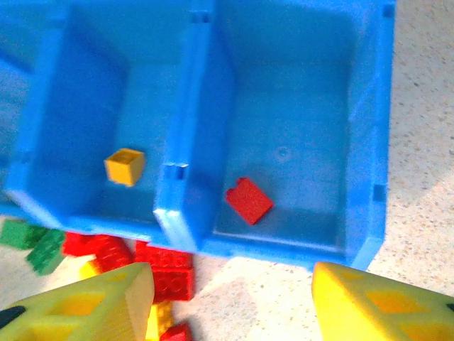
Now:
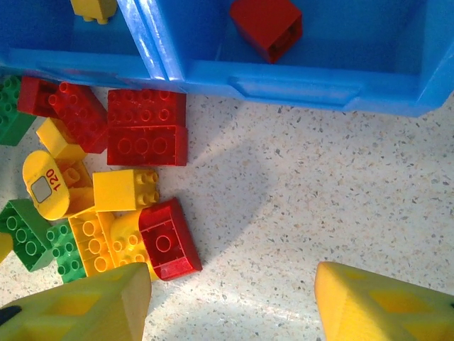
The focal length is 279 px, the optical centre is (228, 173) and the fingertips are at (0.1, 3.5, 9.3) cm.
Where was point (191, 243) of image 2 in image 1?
out of view
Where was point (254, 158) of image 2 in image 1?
[245, 290]
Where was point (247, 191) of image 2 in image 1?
[241, 316]
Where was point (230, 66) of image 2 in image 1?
[227, 244]
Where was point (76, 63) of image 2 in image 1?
[116, 227]
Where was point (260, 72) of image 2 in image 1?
[248, 248]
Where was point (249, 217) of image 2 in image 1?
[243, 337]
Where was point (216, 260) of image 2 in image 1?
out of view
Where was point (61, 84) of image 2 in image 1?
[98, 233]
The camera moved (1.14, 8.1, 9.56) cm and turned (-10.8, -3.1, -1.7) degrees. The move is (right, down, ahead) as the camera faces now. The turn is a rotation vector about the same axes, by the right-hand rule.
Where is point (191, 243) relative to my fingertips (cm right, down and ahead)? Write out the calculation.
In image 1: out of view, so can't triangulate
Estimated depth ~ 22.4 cm
Right of the camera = (x - centre x) * depth / focal length = (191 - 228) * 22.4 / 279 = -3.0 cm
Down from the camera = (y - centre y) * depth / focal length = (243 - 173) * 22.4 / 279 = 5.6 cm
Offset = (right, down, depth) - fingertips = (-3.0, 5.6, 22.4) - (0.1, 3.5, 9.3) = (-3.1, 2.1, 13.1) cm
Would the fingertips close on that exact spot? no
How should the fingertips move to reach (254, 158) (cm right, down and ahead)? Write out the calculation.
In image 1: (245, 290)
Lens distortion: small
Without the rotation = (245, 290) rotated by (10.8, 3.1, 1.7) degrees = (256, 233)
Parallax in y = 233 - 158 = 75 px
Pixels from centre = 233 - 173 = 60 px
Depth = (focal length * move down - pixels from centre * move ahead) / parallax = (279 * 8.1 - 60 * 9.56) / 75 = (2259.9 - 573.6) / 75 = 1686.3 / 75 = 22.5 cm
Right of the camera = (x - centre x) * depth / focal length = (254 - 228) * 22.5 / 279 = 2.1 cm
Down from the camera = (y - centre y) * depth / focal length = (158 - 173) * 22.5 / 279 = -1.2 cm
Offset = (right, down, depth) - fingertips = (2.1, -1.2, 22.5) - (0.1, 3.5, 9.3) = (2.0, -4.7, 13.2) cm
Would the fingertips close on that exact spot? no
